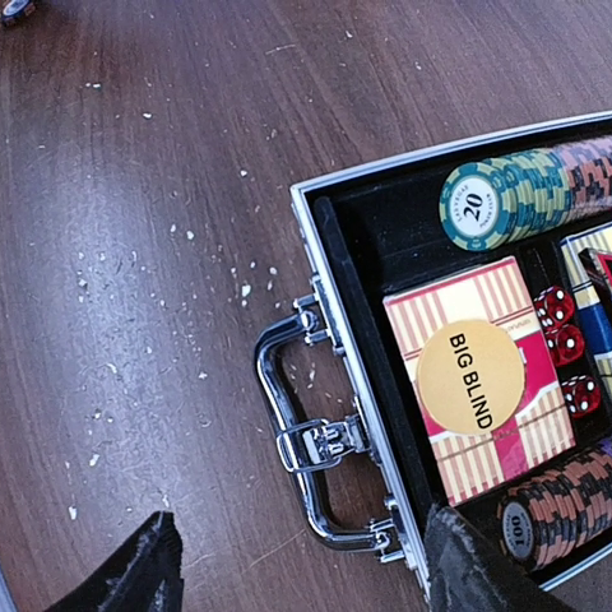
Prompt: How far is it, along the gripper's heading, from the fingertips to the small chrome latch @ (315, 445) in m? Round it.
Response: 0.07

Prompt: Are the gripper and the small chrome latch @ (315, 445) aligned to within 0.02 metres? Yes or no?
Response: No.

Prompt: How far away is the curved metal handle from the hand's fingertips in m? Round it.
Response: 0.09

